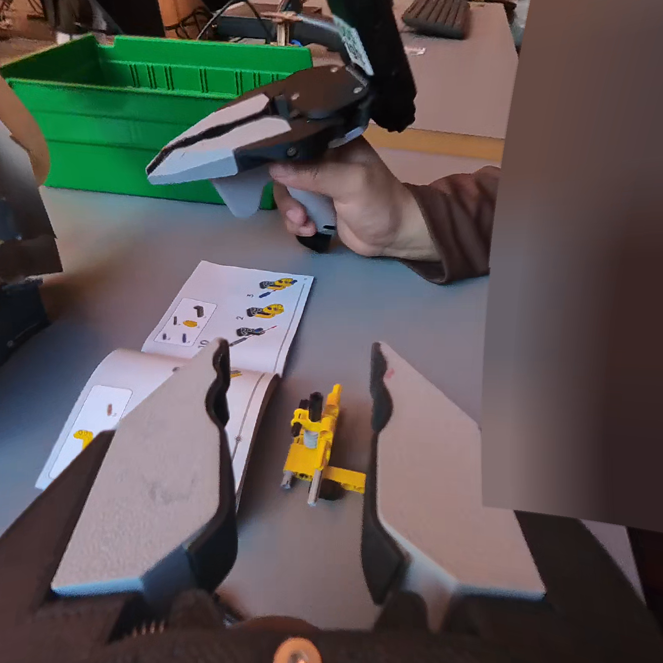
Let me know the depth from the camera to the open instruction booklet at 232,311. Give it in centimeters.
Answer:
31.6
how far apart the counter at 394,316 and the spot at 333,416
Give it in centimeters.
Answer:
14.5
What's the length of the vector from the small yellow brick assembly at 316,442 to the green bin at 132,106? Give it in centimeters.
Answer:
35.7
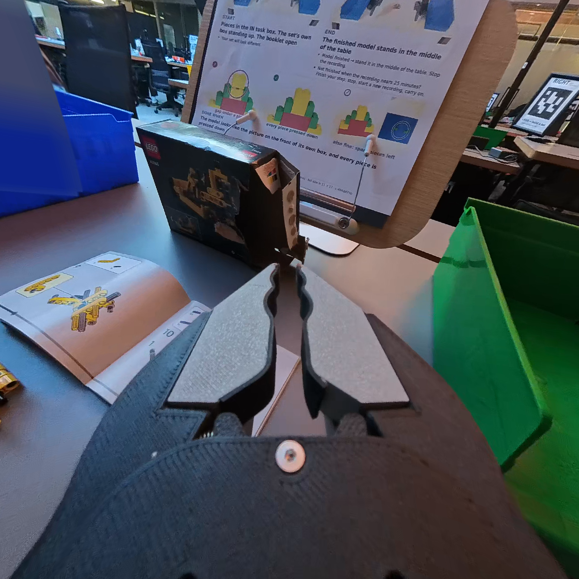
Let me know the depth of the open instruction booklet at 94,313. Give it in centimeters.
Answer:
18.2
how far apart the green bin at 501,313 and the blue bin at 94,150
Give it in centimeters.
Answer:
48.2
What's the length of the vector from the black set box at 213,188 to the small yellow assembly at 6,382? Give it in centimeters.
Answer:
21.4
